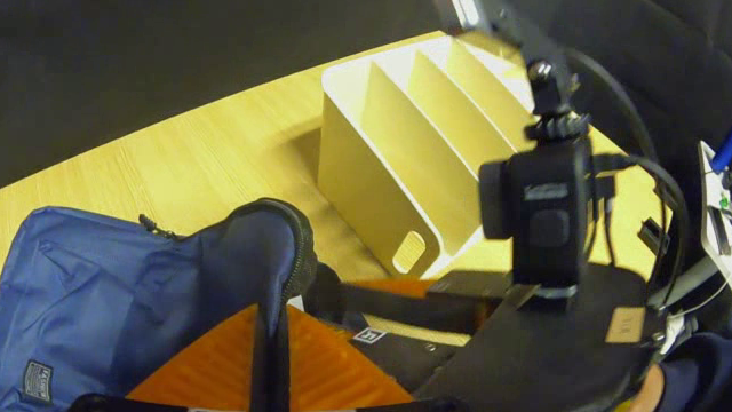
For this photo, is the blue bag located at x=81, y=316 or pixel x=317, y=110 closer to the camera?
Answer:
the blue bag located at x=81, y=316
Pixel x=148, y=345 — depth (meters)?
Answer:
Roughly 0.257 meters.
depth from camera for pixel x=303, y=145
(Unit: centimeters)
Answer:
It's 55.7 centimeters away.
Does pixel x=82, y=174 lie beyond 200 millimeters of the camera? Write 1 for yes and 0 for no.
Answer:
1
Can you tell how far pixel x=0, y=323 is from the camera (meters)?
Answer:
Close to 0.198 meters.
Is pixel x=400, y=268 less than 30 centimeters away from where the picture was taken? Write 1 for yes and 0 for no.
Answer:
0
